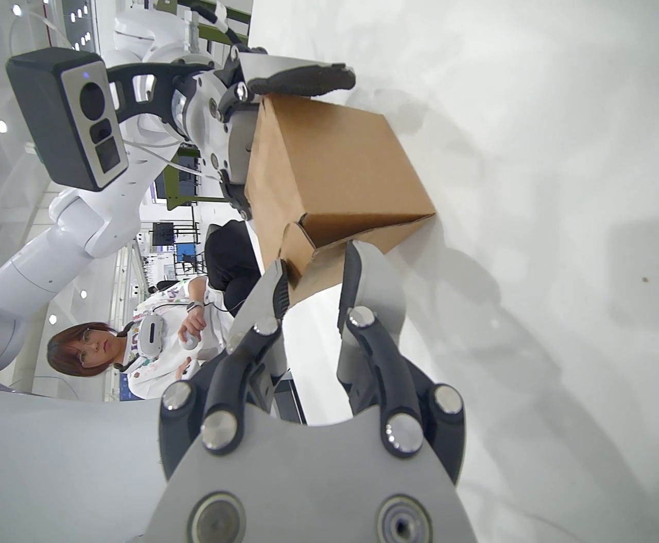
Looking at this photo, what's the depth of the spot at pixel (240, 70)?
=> ~13.8 centimeters
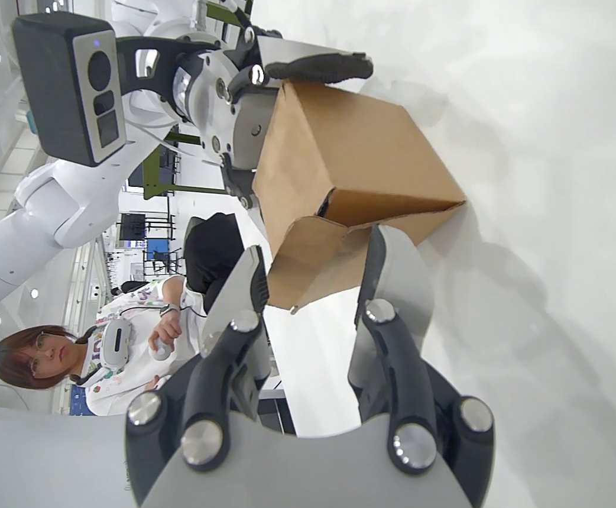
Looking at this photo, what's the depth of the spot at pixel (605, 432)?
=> ~9.1 centimeters
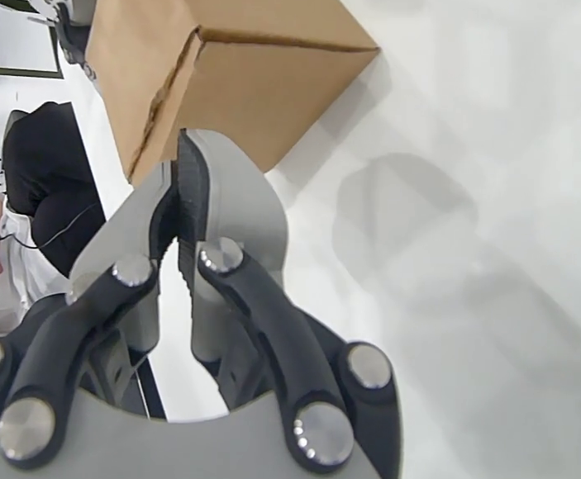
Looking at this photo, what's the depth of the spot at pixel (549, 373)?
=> ~13.8 centimeters
